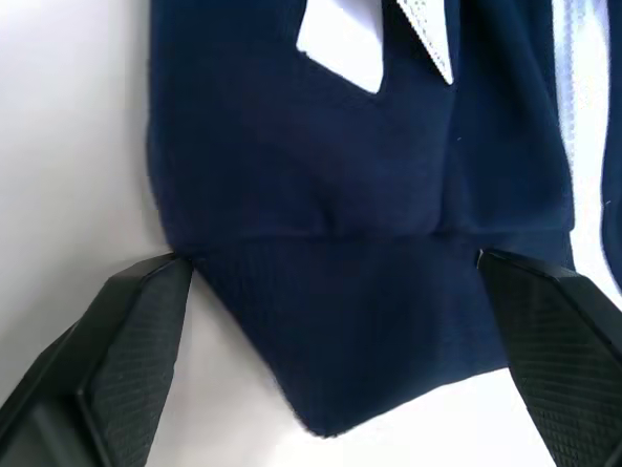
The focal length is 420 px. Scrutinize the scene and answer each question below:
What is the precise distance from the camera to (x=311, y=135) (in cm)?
9.9

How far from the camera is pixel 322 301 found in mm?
102

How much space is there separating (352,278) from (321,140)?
3.6 cm

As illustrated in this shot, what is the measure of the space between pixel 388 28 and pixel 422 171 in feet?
0.142

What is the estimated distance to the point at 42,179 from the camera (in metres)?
0.080

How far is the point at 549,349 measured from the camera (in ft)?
0.245

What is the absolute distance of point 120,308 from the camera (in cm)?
6.6

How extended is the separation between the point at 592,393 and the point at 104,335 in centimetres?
7.5

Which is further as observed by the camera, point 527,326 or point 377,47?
point 377,47

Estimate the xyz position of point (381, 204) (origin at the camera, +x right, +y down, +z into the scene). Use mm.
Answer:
(18, -8, 107)

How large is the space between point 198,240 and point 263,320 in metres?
0.024

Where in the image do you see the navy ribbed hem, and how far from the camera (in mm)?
(330,322), 103 mm

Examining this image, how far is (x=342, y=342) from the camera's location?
0.104m

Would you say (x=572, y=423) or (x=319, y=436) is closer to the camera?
(x=572, y=423)

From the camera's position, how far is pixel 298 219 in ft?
0.318

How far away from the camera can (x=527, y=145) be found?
0.132 metres

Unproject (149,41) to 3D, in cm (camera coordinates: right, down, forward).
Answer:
(-3.5, -4.2, 8.8)
